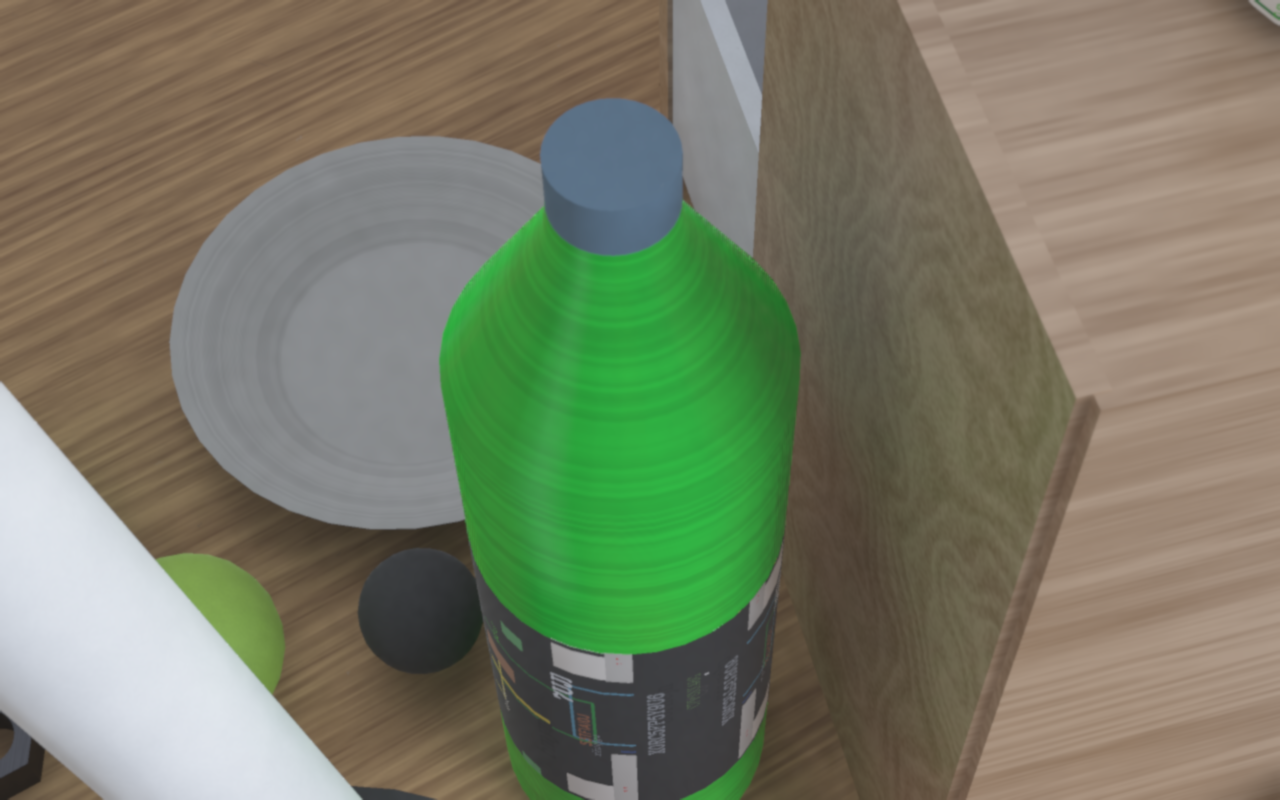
[INFO] the ball at 420,611 z-depth: 26.4 inches
[INFO] depth to the plate at 344,324: 30.5 inches
[INFO] range to the bottle at 624,472: 18.3 inches
[INFO] viewer distance to the surface at 758,278: 19.1 inches
[INFO] depth at the surface at 290,175: 31.0 inches
